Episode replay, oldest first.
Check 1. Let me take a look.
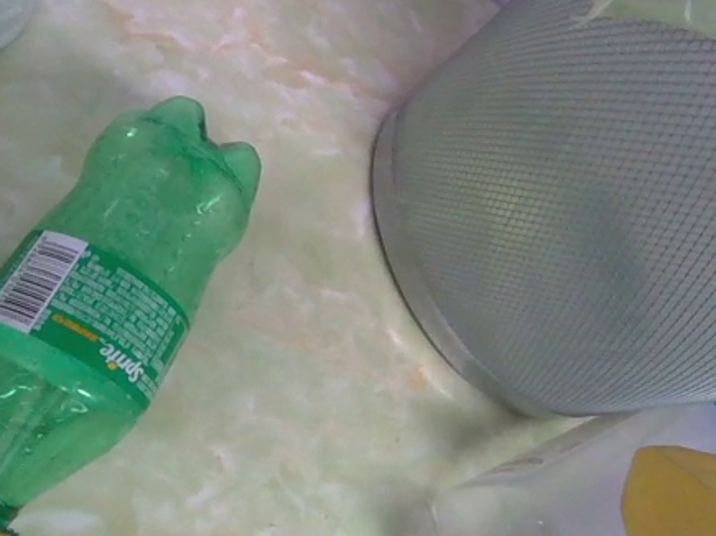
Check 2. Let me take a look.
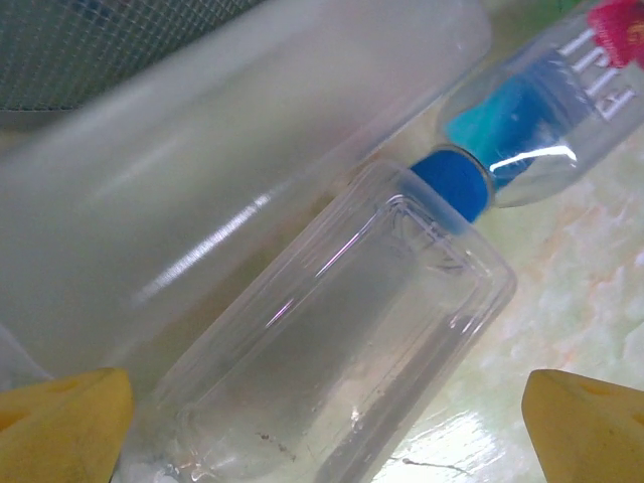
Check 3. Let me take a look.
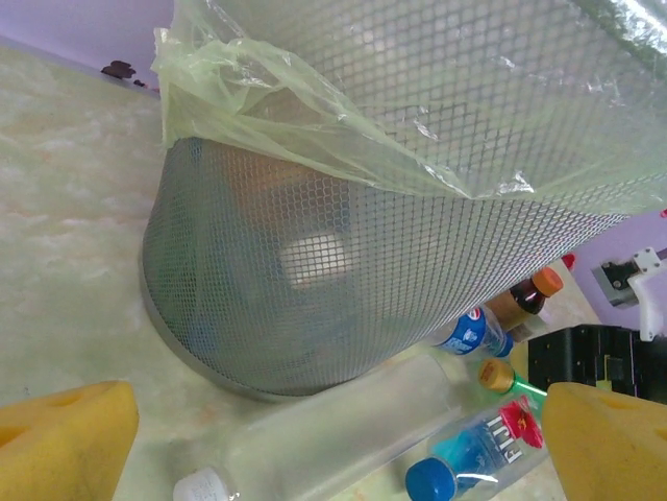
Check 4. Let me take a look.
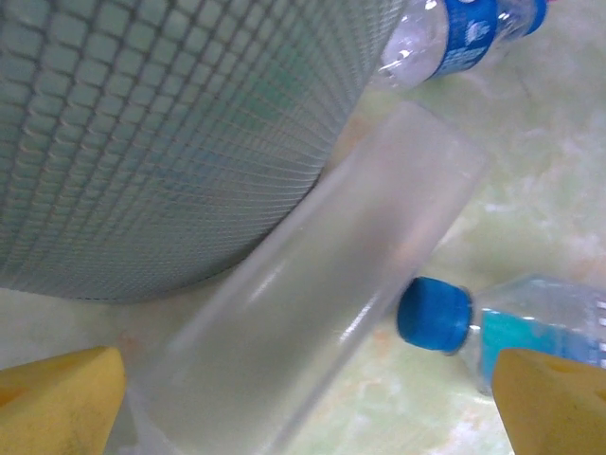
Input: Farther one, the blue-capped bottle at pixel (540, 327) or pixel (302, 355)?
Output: Comparing the blue-capped bottle at pixel (540, 327) with pixel (302, 355), the object at greater depth is the blue-capped bottle at pixel (540, 327).
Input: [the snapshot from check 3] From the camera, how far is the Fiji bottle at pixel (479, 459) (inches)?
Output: Relative to the camera, the Fiji bottle at pixel (479, 459) sits at a depth of 11.6 inches.
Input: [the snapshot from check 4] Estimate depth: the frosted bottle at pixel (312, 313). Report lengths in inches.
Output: The frosted bottle at pixel (312, 313) sits 5.3 inches from the camera.
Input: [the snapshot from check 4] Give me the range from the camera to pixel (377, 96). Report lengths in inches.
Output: Relative to the camera, pixel (377, 96) sits at a depth of 9.5 inches.
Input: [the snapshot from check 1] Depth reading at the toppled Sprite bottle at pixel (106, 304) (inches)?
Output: The camera is separated from the toppled Sprite bottle at pixel (106, 304) by 7.0 inches.
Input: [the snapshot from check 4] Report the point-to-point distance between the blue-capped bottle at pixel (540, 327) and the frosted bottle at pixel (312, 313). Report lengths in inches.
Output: The direct distance between the blue-capped bottle at pixel (540, 327) and the frosted bottle at pixel (312, 313) works out to 5.5 inches.
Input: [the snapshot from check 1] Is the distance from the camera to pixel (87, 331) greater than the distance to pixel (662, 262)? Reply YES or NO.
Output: NO
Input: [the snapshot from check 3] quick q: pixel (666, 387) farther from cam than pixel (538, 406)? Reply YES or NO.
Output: NO
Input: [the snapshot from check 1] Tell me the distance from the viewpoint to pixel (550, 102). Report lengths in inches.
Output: In camera coordinates, pixel (550, 102) has a depth of 10.0 inches.
